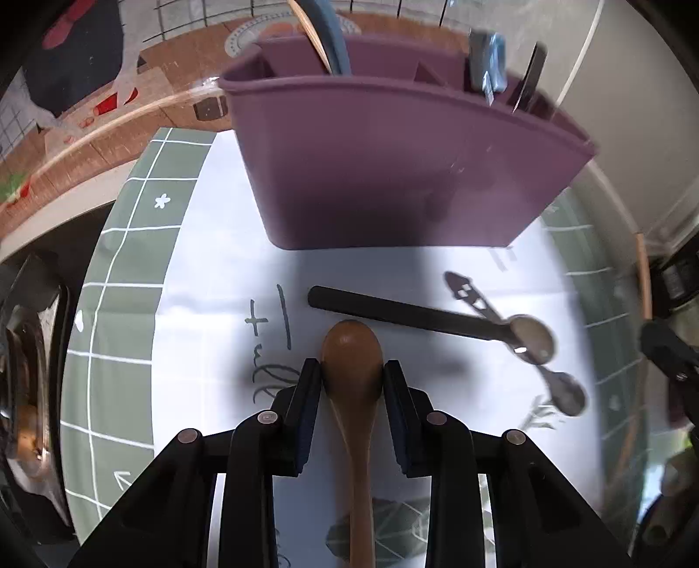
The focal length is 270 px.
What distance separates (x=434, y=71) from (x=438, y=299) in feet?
0.463

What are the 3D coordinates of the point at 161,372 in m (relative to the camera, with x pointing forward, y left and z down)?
(0.115, 0.103, 0.042)

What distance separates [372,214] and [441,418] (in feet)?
0.329

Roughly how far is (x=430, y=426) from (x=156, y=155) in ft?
0.898

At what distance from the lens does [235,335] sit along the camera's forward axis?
0.131m

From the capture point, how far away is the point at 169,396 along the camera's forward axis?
11.2cm

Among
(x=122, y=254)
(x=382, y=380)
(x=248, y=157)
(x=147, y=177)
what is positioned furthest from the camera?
(x=147, y=177)

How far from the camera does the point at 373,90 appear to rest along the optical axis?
0.068 meters

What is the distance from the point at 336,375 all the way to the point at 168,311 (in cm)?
10.4

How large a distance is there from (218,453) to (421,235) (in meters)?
0.147

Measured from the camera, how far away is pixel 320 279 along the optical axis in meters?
0.149

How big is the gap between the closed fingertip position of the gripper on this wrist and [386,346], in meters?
0.022

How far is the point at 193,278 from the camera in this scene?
0.463 ft

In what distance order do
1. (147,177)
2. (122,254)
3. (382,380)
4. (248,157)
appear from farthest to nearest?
(147,177), (122,254), (382,380), (248,157)

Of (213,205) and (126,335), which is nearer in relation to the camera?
(126,335)

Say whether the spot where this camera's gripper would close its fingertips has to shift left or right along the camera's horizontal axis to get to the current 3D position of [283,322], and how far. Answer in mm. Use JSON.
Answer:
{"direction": "left", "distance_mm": 35}

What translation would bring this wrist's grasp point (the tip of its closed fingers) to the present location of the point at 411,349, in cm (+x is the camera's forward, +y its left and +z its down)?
(0.7, -3.2, -0.6)

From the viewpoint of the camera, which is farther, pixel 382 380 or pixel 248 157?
pixel 382 380

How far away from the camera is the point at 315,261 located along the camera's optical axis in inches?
6.06

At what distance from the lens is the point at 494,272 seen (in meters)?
0.164

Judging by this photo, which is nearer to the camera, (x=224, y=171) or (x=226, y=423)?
(x=226, y=423)

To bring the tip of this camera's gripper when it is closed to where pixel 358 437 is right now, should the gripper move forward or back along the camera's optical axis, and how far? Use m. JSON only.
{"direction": "back", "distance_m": 0.022}

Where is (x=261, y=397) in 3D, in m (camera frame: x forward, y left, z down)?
(0.120, 0.044, 0.050)

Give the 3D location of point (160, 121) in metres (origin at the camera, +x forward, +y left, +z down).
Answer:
(0.169, 0.183, -0.168)

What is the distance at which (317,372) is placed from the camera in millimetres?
110

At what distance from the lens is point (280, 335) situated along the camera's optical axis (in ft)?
0.438

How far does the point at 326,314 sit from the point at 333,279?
0.070ft
